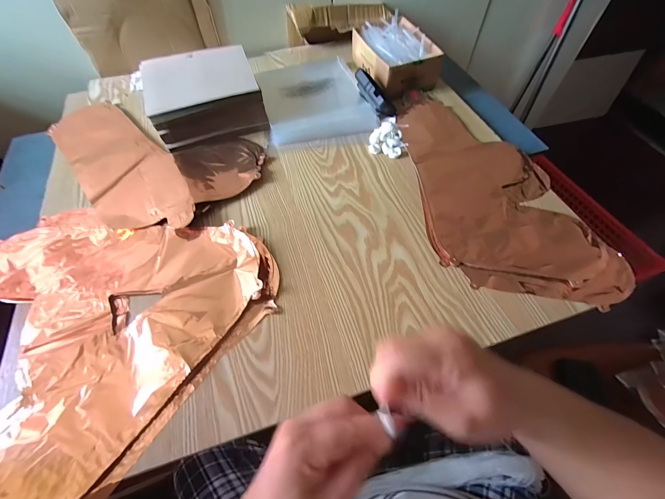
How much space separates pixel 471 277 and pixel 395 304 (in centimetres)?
11.4

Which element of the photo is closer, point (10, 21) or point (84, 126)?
point (84, 126)

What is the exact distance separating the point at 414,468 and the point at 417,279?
0.28m

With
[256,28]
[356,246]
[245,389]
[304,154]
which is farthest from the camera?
[256,28]

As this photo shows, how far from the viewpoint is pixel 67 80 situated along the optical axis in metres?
0.91

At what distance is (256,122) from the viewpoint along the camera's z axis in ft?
1.97

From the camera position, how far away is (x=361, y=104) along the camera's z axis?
1.996 feet

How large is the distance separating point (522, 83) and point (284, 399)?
132.8cm

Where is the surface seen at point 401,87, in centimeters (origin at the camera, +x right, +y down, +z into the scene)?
(14.2, -33.2, 61.5)

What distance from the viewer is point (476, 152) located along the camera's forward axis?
1.730 feet

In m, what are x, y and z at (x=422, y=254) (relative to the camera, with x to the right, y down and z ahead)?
(0.129, 0.008, 0.431)

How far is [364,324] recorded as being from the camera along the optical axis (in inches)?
14.86

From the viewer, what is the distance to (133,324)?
385 mm

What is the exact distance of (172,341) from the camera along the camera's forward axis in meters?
0.36

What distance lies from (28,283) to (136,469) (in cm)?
30.6

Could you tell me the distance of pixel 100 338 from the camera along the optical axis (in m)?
0.37

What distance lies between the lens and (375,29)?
66.1cm

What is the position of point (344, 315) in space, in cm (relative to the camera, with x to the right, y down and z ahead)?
(1.6, 8.4, 38.6)

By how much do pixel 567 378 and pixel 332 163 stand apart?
28.21 inches

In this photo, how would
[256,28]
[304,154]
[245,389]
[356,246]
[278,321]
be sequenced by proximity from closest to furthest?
1. [245,389]
2. [278,321]
3. [356,246]
4. [304,154]
5. [256,28]

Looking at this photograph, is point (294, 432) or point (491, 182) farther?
point (491, 182)

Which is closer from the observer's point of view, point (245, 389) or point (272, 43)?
point (245, 389)

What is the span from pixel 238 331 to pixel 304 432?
0.20 m
